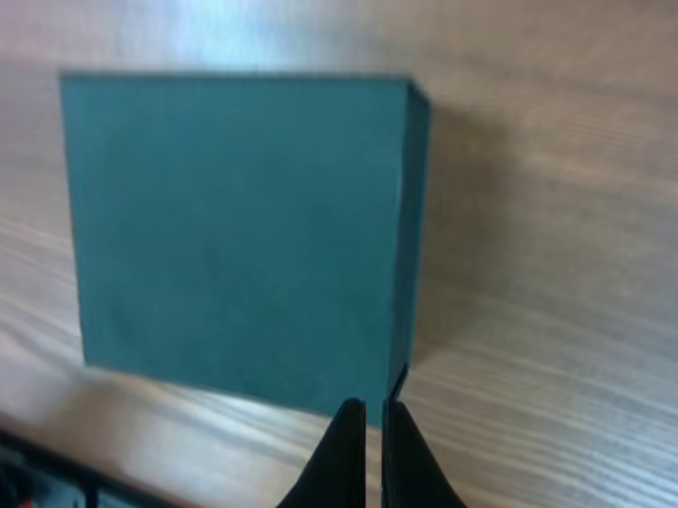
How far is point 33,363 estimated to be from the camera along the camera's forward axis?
0.443 metres

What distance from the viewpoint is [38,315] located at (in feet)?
1.402

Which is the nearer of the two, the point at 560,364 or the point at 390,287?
the point at 390,287

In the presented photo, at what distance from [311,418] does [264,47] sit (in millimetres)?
272

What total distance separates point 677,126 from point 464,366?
194 mm

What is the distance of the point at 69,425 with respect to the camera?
44.4 centimetres

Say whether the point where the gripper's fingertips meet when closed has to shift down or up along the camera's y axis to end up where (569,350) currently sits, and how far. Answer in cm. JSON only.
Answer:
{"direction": "down", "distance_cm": 2.8}

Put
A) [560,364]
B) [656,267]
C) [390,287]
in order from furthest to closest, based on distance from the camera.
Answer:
[560,364]
[656,267]
[390,287]

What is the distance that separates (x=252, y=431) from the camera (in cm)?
37.8

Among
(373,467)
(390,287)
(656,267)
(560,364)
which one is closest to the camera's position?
(390,287)

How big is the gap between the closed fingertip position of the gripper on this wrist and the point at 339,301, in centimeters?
14.4

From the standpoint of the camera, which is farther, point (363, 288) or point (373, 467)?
point (373, 467)

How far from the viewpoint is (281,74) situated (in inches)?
12.19

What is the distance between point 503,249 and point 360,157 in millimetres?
123

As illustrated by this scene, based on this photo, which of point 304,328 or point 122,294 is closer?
point 304,328

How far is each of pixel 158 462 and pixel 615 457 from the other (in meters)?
0.369

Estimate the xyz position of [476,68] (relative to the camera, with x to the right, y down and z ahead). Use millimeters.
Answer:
(83, -112, 270)

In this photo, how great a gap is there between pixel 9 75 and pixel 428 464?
45.6 centimetres

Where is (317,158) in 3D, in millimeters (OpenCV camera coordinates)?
(-10, -47, 227)

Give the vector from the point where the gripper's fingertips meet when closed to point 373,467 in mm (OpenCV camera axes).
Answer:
(20, 128, 251)

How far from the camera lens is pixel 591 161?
0.849ft

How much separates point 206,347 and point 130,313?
0.053 meters

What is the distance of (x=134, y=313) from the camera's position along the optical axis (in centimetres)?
28.2

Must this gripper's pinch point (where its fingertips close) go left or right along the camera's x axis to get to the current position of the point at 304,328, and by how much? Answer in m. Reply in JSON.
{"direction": "left", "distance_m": 0.025}

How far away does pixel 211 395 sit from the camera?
38.4 centimetres

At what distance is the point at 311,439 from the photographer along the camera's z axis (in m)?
0.361

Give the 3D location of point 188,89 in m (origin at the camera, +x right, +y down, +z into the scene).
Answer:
(-0.077, -0.085, 0.242)
